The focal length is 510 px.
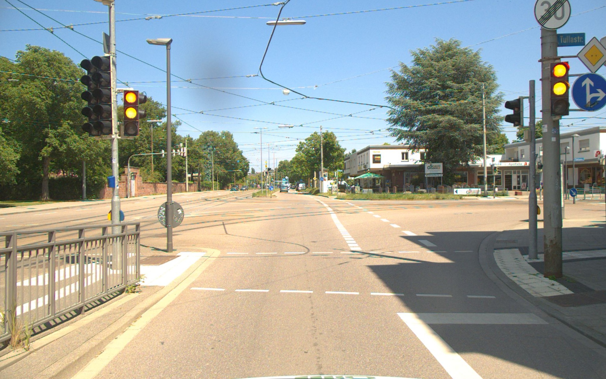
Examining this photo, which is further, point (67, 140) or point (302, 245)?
point (67, 140)

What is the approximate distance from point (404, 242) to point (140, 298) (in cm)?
835

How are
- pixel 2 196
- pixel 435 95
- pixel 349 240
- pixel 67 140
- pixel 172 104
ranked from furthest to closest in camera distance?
pixel 435 95
pixel 2 196
pixel 67 140
pixel 349 240
pixel 172 104

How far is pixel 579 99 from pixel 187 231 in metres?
12.8

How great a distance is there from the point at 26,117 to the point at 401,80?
43.4 metres

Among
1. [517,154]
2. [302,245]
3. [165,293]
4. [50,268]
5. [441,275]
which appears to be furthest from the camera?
[517,154]

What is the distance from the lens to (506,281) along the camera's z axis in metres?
8.37

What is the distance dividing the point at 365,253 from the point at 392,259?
98cm

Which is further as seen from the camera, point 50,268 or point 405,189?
point 405,189

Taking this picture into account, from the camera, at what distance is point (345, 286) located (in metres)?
8.04

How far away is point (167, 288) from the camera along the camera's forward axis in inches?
304

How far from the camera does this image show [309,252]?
38.9 feet

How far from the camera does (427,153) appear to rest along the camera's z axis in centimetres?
6615

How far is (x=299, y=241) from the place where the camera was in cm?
1402

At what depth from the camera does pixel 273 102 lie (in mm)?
25363

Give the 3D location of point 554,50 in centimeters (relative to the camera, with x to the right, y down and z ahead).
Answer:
(400, -210, 828)

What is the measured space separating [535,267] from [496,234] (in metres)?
6.03

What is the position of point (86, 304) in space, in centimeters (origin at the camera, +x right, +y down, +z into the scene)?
(-249, 126, 573)

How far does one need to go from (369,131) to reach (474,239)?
84.8ft

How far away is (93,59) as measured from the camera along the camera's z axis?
29.1ft

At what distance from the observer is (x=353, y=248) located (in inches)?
490

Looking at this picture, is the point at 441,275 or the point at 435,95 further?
the point at 435,95

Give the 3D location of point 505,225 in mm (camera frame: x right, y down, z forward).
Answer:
(7238, 1349, 18707)
